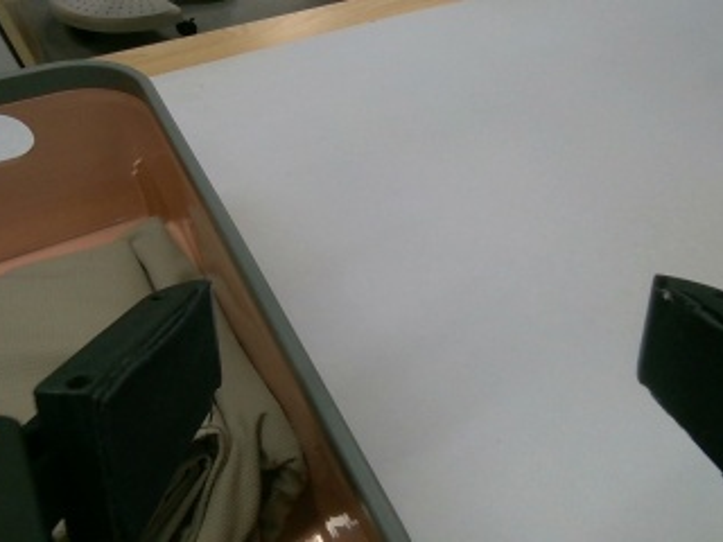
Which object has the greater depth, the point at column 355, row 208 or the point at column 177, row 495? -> The more distant is the point at column 355, row 208.
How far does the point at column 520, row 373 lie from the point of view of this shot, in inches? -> Approximately 8.8 inches.
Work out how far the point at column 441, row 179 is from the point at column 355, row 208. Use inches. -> Around 2.4 inches.
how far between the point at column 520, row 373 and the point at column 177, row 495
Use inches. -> I'd say 5.9 inches.
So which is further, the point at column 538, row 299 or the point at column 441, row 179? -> My answer is the point at column 441, row 179.
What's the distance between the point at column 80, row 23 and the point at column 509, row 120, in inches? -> My estimate is 67.4 inches.
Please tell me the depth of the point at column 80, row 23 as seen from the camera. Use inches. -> Close to 61.7 inches.
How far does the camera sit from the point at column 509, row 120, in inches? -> It's 13.7 inches away.
